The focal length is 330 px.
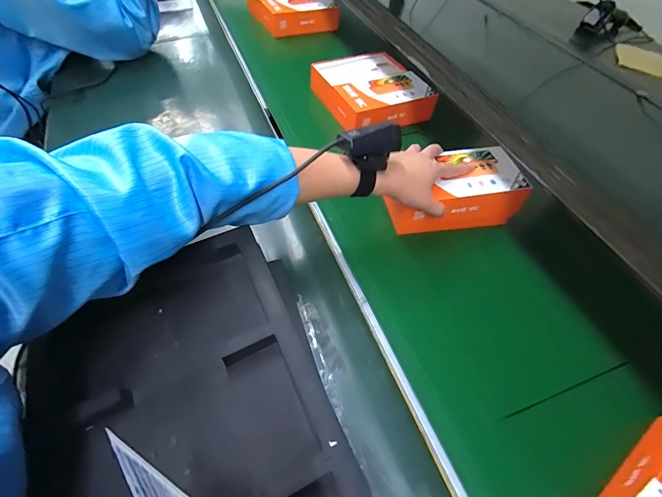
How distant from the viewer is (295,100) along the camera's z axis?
115.3 centimetres

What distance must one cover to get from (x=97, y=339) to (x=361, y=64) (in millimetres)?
679

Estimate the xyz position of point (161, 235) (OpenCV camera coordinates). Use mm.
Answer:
(-137, -10, 270)

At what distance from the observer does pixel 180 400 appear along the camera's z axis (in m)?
0.288

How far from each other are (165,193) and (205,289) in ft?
0.368

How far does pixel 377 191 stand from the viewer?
0.397 meters

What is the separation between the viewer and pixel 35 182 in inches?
8.35

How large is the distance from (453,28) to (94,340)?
1970 millimetres

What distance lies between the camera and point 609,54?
1.029 meters

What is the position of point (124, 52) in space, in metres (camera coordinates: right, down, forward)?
(-0.448, -0.424, 0.725)

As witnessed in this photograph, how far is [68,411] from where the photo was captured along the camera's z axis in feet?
0.868

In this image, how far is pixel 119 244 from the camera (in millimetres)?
247

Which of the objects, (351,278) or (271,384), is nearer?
(271,384)

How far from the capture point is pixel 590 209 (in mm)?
603

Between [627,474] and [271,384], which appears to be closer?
[271,384]

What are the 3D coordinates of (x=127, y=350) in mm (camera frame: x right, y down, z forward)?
(-190, 96, 313)

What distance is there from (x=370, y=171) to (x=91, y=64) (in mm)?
738

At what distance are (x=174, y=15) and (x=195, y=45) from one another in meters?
0.184

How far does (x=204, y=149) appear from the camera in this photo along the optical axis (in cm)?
30.2

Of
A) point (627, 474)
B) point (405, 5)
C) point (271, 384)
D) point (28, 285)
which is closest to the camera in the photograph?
point (28, 285)

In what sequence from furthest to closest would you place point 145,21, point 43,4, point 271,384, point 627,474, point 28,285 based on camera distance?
point 145,21 > point 43,4 > point 627,474 > point 271,384 > point 28,285

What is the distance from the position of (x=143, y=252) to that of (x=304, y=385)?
16.9 centimetres

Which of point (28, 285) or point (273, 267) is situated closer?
point (28, 285)
